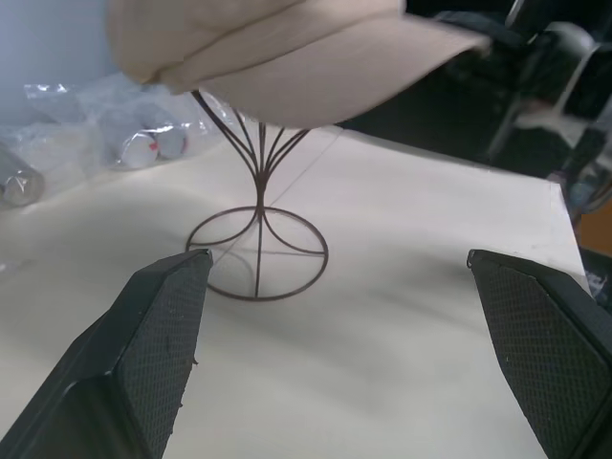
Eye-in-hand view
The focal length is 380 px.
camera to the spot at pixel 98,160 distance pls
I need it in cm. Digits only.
50.9
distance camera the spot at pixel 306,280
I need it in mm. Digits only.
375
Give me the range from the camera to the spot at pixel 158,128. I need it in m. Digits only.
0.540
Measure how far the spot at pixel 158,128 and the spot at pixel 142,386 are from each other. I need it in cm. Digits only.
54.2
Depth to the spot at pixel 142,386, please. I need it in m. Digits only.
0.062
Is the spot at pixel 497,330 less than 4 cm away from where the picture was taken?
No
